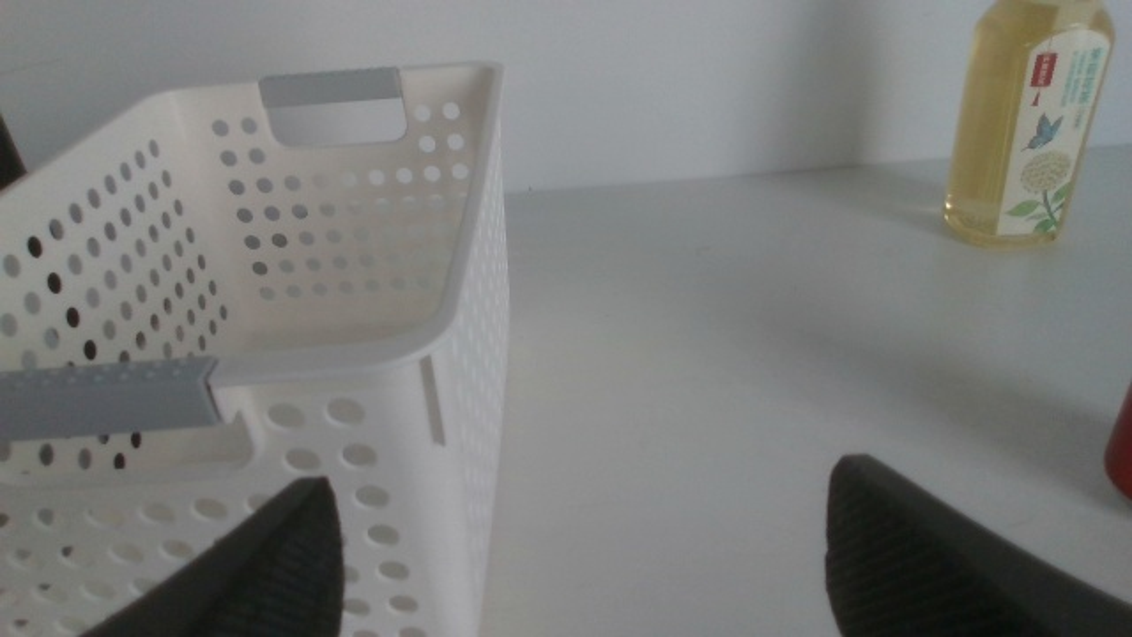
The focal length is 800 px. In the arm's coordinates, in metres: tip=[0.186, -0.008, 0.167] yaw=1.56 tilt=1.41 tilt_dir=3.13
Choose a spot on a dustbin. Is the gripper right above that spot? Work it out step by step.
Dustbin: pixel (354, 303)
Where the gripper would land: below the picture
Error right in the picture ≈ -0.131 m
Error up in the picture ≈ 0.326 m
Picture right, in the arm's axes = (cos(yaw), sin(yaw)) = (cos(1.56), sin(1.56)) = (0.011, 1.000)
Picture up, in the arm's axes = (-sin(yaw), cos(yaw)) = (-1.000, 0.011)
Move = error right × picture right + error up × picture up = -0.131 × (0.011, 1.000) + 0.326 × (-1.000, 0.011) = (-0.327, -0.127) m
New position = tip + move = (0.186, -0.008) + (-0.327, -0.127) = (-0.141, -0.135) m
Length of the move = √((-0.327)² + (-0.127)²) = 0.351 m
Lined up (within 0.02 m)? 0.351 ≥ 0.02, so no
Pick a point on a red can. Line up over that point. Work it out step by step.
Red can: pixel (1122, 441)
Where the gripper would land: below the picture
Error right in the picture ≈ 0.210 m
Error up in the picture ≈ 0.157 m
Picture right, in the arm's axes = (cos(yaw), sin(yaw)) = (cos(1.56), sin(1.56)) = (0.011, 1.000)
Picture up, in the arm's axes = (-sin(yaw), cos(yaw)) = (-1.000, 0.011)
Move = error right × picture right + error up × picture up = 0.210 × (0.011, 1.000) + 0.157 × (-1.000, 0.011) = (-0.155, 0.212) m
New position = tip + move = (0.186, -0.008) + (-0.155, 0.212) = (0.031, 0.204) m
Length of the move = √((-0.155)² + 0.212²) = 0.263 m
Lined up before the move (within 0.02 m)? 0.263 ≥ 0.02, so no
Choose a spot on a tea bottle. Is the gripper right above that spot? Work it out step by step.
Tea bottle: pixel (1037, 122)
Where the gripper would land: below the picture
Error right in the picture ≈ 0.259 m
Error up in the picture ≈ 0.350 m
Picture right, in the arm's axes = (cos(yaw), sin(yaw)) = (cos(1.56), sin(1.56)) = (0.011, 1.000)
Picture up, in the arm's axes = (-sin(yaw), cos(yaw)) = (-1.000, 0.011)
Move = error right × picture right + error up × picture up = 0.259 × (0.011, 1.000) + 0.350 × (-1.000, 0.011) = (-0.347, 0.263) m
New position = tip + move = (0.186, -0.008) + (-0.347, 0.263) = (-0.161, 0.255) m
Length of the move = √((-0.347)² + 0.263²) = 0.435 m
Lined up (within 0.02 m)? 0.435 ≥ 0.02, so no
